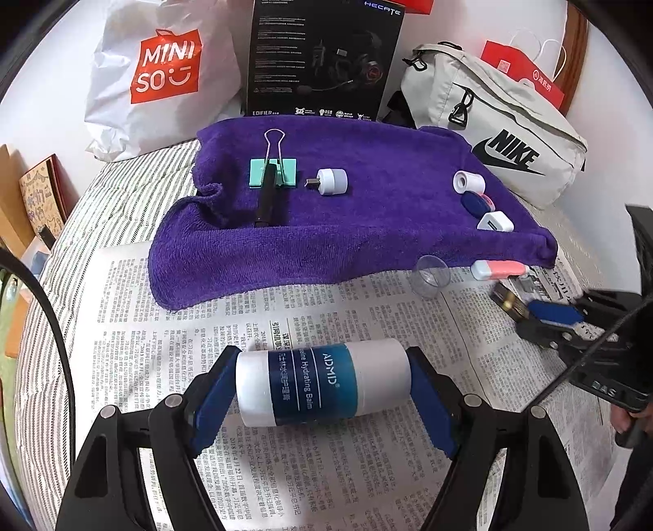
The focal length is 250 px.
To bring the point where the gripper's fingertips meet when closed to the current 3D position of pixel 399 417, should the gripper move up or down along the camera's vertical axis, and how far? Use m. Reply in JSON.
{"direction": "down", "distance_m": 0.037}

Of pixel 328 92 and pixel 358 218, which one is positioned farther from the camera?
pixel 328 92

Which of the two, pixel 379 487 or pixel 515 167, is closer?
pixel 379 487

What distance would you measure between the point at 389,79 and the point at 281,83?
0.231m

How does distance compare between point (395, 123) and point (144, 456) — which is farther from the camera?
point (395, 123)

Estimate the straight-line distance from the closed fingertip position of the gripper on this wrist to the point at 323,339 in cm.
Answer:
1.2

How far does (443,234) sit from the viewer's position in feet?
0.510

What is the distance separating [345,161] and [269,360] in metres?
0.232

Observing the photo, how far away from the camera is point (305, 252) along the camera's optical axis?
0.143m

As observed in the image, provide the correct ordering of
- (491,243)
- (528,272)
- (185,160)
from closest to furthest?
(491,243) → (528,272) → (185,160)

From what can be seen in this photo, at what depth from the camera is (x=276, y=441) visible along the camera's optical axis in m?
0.104

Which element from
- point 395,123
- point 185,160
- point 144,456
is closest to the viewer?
point 144,456

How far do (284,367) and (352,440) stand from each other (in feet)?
0.180

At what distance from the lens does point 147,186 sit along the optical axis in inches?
8.13

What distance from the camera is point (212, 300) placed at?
145mm

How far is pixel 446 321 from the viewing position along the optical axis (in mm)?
159

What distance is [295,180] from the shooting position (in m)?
0.217

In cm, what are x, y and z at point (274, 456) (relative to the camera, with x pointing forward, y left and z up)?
(9.9, 2.3, -8.3)

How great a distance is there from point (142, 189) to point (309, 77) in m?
0.271

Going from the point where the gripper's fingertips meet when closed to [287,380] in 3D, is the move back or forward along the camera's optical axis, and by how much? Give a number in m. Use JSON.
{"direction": "back", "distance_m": 0.037}

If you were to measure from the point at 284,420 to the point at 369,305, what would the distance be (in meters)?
0.091

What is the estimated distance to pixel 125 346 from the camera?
4.55 inches

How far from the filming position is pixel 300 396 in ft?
0.302

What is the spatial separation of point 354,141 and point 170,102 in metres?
0.233

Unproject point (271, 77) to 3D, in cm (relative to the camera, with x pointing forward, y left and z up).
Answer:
(26.1, 7.3, 29.1)

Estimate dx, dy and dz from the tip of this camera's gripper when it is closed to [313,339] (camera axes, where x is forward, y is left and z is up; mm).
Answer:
(10, 5, 3)

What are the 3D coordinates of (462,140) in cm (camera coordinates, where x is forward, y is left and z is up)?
(28.4, -20.5, 21.1)
